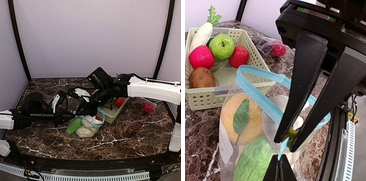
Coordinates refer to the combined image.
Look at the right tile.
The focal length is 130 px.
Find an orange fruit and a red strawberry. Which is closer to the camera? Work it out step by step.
Orange fruit: at (229, 113), depth ≈ 15.0 cm
Red strawberry: at (239, 55), depth ≈ 37.1 cm
Comparison: 15.0 < 37.1
Answer: orange fruit
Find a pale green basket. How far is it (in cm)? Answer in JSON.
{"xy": [216, 94], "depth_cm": 22.7}
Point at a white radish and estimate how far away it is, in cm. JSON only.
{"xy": [200, 34], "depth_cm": 32.7}
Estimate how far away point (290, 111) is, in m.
0.08
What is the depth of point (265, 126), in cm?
13.5
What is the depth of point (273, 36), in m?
0.77
